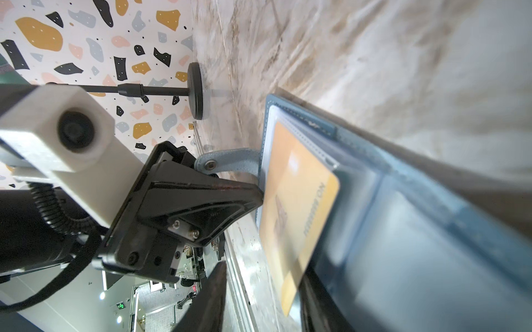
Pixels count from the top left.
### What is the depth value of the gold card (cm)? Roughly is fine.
7cm

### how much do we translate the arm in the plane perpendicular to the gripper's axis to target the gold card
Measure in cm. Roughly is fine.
2cm right / 5cm up

